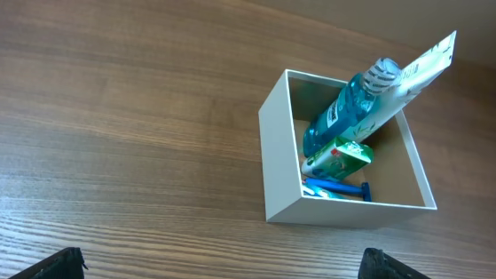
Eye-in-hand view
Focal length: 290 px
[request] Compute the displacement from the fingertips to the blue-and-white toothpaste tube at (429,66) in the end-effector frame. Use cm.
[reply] 23.5 to the right; 2.6 up; 26.8 forward
